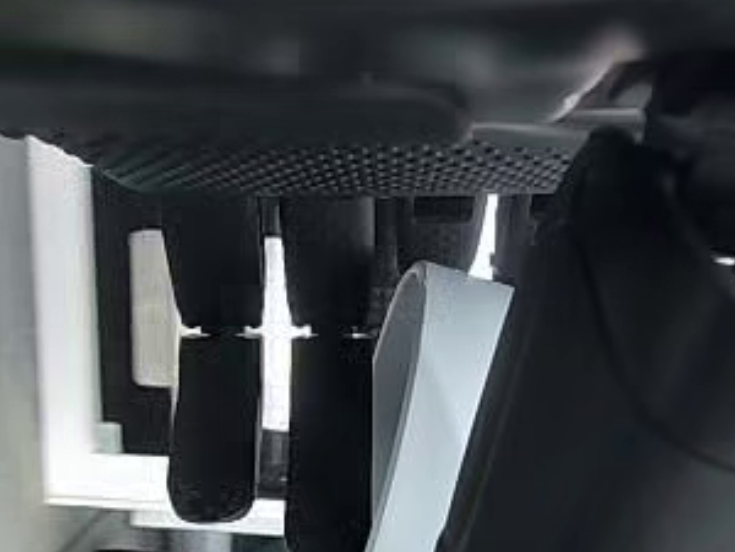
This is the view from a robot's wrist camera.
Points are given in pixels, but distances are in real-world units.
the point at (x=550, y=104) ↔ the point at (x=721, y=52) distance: 13 mm
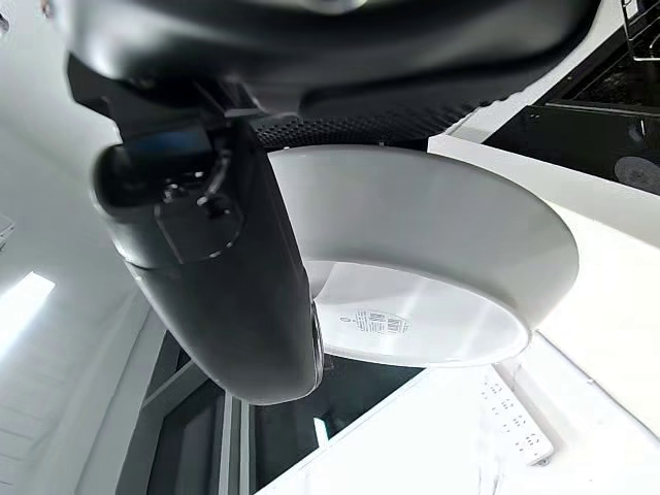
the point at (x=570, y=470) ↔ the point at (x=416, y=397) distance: 340 mm
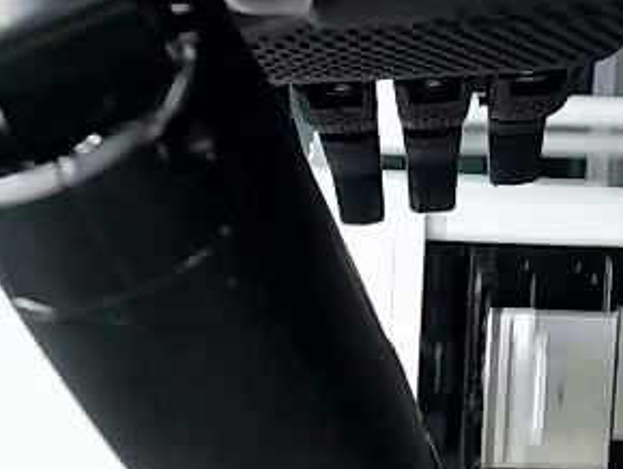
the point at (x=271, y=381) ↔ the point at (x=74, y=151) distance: 27 mm
